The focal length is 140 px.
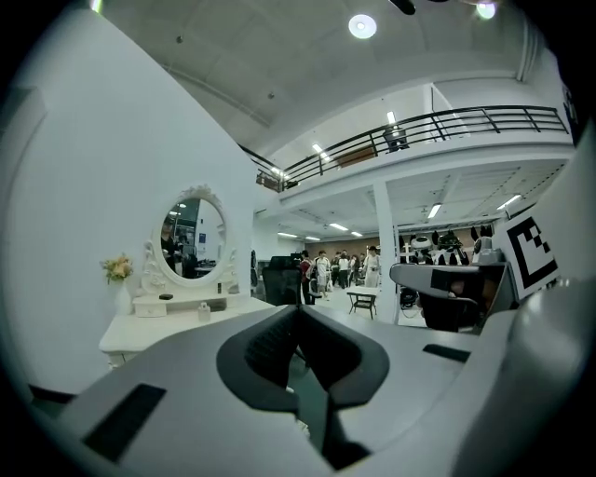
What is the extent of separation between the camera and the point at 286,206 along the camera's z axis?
4110mm

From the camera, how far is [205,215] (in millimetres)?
1021

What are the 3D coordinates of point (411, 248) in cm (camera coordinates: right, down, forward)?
(211.2, 24.5, 227.5)

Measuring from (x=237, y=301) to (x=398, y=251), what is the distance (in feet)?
8.553

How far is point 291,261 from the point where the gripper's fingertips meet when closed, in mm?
2007

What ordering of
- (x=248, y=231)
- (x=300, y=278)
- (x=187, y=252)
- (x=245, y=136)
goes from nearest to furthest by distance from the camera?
1. (x=187, y=252)
2. (x=248, y=231)
3. (x=300, y=278)
4. (x=245, y=136)

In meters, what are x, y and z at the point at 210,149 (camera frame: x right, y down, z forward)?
(-0.814, -0.787, 1.046)

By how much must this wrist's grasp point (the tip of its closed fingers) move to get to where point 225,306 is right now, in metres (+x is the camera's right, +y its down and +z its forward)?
(-0.550, 0.463, 0.789)

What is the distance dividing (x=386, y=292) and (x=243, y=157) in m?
2.941

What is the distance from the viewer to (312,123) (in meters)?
4.454

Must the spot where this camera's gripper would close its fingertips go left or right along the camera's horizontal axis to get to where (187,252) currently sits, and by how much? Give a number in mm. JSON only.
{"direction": "left", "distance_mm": 841}

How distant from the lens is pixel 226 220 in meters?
1.123

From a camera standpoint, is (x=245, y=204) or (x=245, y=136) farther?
(x=245, y=136)

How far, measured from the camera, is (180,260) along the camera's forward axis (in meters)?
0.829

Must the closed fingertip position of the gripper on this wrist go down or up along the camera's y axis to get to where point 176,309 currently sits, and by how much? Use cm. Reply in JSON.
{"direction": "down", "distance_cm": 43.0}

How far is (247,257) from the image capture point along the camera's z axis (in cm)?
125.2

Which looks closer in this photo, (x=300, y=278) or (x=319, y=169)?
(x=300, y=278)

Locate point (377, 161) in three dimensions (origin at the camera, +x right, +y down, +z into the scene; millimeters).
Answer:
(1585, -1513, 2484)

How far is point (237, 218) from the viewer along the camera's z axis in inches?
48.10

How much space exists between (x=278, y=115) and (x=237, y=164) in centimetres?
475.3

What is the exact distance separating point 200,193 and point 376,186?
282.4 cm

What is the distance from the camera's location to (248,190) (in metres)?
1.356

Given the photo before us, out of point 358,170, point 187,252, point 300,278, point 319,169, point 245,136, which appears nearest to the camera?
point 187,252

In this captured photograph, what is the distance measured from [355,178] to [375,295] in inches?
110.11

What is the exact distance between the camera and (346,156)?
3.227m

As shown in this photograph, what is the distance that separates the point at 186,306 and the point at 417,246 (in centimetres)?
313.7

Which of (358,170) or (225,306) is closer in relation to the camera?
(225,306)
